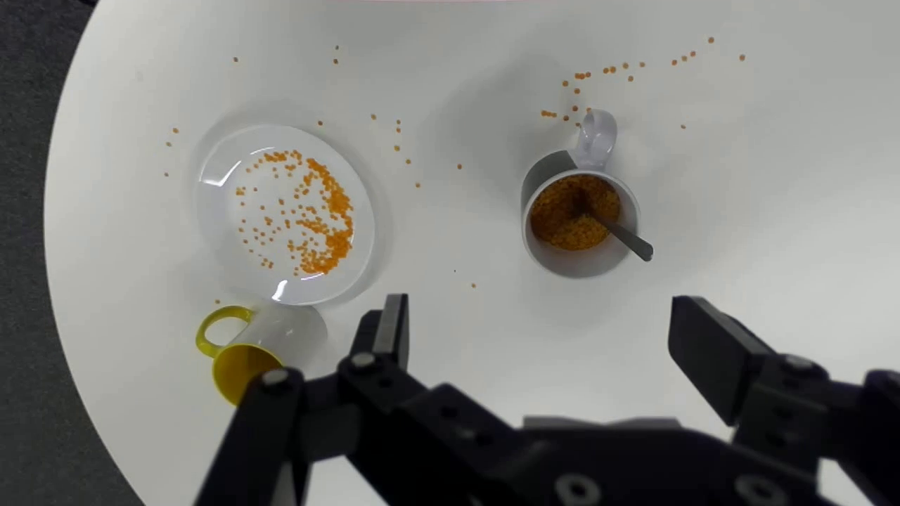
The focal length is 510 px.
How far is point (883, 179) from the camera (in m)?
0.431
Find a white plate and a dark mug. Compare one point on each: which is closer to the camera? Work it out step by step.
White plate: pixel (223, 242), depth ≈ 52.1 cm
Dark mug: pixel (580, 267), depth ≈ 45.4 cm
Depths: 45.4 < 52.1
Closer to the camera: dark mug
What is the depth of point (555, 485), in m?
0.074
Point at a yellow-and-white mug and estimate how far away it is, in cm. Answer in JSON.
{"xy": [291, 336], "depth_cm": 49.7}
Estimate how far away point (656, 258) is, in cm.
47.8
